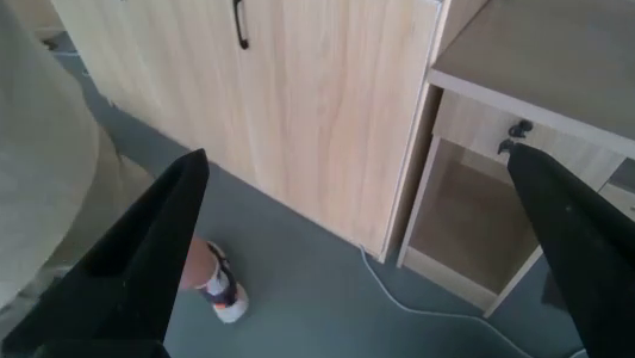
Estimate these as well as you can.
<question>Compute the norm of the vector from the cabinet at pixel (321, 86) to pixel (143, 146). (in inches) Answer in JSON.</question>
<answer>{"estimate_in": 28.4}</answer>
<question>So how far away from us is pixel (371, 292) in this picture? (in inches) Answer in JSON.</question>
<answer>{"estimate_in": 38.2}</answer>
<question>I'd like to know the distance between pixel (486, 285) and pixel (271, 227). (in inches) Answer in JSON.</question>
<answer>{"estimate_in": 21.9}</answer>
<question>How far into the scene is the cabinet at pixel (321, 86), counting from the camera? (in inches) Answer in JSON.</question>
<answer>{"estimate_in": 28.3}</answer>
<question>Tell me the distance from the viewpoint to pixel (349, 59). (in inches) Answer in JSON.</question>
<answer>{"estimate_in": 25.5}</answer>
<question>What's the camera depth reading for pixel (578, 41)? (in inches) Answer in JSON.</question>
<answer>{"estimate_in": 24.8}</answer>
